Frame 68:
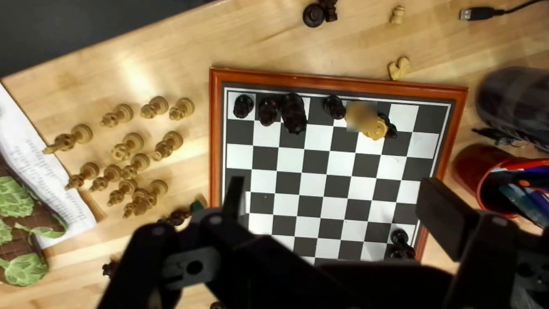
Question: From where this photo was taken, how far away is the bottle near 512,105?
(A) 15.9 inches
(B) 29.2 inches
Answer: A

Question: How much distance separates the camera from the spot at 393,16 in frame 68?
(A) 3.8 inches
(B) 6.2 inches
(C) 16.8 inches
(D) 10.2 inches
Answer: C

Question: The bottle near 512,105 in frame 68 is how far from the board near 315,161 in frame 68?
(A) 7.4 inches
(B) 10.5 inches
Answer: B

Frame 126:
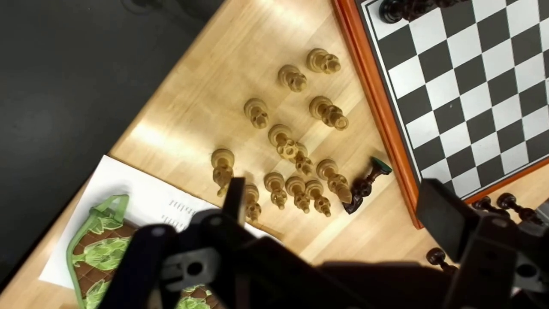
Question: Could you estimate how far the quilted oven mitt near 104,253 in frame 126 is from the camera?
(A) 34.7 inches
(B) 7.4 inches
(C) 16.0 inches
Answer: C

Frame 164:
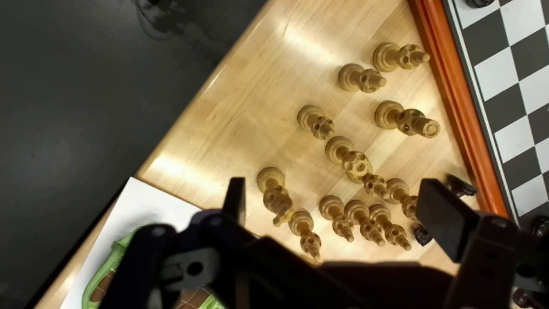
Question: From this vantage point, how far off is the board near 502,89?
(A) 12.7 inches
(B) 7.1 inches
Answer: A

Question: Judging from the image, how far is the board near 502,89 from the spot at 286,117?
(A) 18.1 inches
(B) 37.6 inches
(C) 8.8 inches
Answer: C

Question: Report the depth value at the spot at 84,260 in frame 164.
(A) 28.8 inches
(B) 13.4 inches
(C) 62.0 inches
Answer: B

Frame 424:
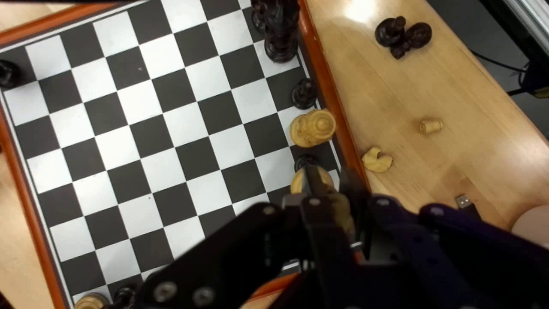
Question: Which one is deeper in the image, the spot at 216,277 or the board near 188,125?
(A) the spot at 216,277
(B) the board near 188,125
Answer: B

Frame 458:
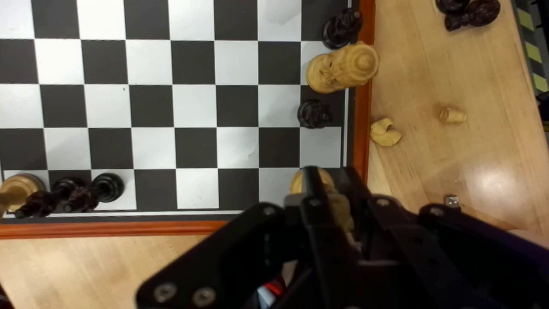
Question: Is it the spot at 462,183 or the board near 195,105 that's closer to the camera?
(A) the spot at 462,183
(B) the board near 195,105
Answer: B

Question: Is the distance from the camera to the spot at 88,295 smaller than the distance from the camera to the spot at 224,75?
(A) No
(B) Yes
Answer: A

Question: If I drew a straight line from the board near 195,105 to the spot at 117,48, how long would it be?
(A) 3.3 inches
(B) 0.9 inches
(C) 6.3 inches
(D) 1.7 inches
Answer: A

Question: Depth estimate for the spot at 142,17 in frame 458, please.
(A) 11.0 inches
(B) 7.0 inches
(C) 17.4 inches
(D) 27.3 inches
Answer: A

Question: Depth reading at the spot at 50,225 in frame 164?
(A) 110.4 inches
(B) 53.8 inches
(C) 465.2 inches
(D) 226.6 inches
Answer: B

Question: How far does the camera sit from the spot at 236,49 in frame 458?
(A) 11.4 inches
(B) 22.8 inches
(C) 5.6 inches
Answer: A

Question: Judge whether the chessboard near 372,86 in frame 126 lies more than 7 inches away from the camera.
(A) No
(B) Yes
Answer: B

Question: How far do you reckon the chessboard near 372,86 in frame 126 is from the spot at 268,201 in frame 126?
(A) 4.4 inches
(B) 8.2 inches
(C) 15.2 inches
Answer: B

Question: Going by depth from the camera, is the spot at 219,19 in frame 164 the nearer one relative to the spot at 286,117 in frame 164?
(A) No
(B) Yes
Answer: A

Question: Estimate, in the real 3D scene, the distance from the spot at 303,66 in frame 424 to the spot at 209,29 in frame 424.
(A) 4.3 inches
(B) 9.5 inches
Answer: A

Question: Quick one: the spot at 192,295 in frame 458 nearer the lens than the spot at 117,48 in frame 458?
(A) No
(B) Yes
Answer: B

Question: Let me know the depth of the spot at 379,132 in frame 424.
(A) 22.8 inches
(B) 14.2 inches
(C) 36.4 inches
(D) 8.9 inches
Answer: B

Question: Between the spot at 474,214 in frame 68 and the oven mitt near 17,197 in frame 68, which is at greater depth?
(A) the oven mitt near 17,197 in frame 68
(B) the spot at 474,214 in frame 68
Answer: A

